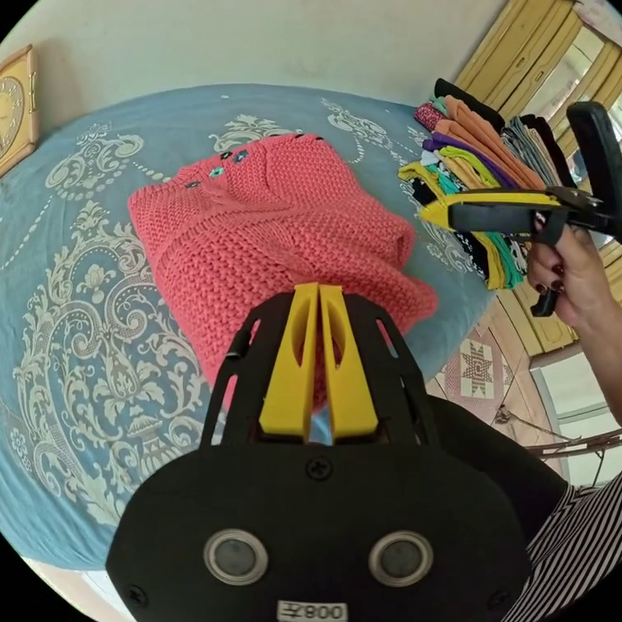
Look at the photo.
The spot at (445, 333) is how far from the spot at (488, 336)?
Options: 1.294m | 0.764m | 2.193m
1.294m
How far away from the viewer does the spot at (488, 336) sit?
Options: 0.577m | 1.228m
1.228m
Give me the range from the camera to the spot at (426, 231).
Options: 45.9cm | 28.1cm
45.9cm
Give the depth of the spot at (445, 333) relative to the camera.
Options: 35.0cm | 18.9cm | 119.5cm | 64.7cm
35.0cm
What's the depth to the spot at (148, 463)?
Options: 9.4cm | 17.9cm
17.9cm
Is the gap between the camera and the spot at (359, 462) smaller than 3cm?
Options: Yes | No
No
